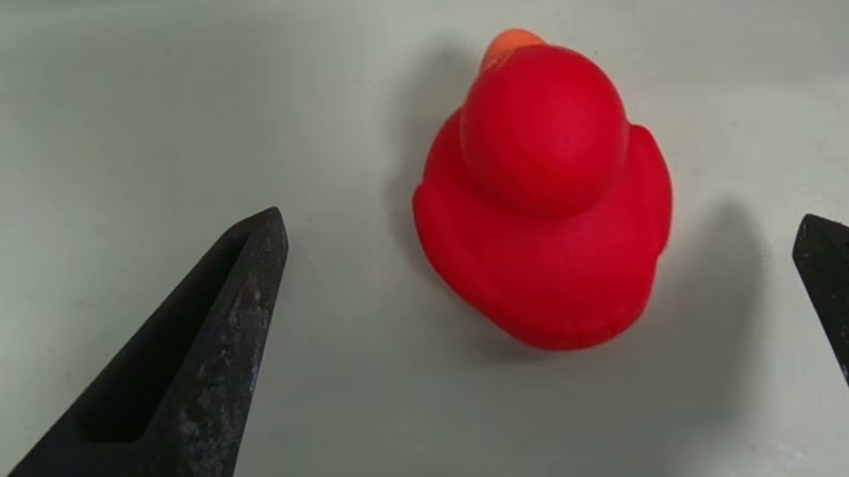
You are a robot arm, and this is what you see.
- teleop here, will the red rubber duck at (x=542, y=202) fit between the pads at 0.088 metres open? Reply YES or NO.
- YES
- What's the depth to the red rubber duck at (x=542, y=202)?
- 11.1 centimetres
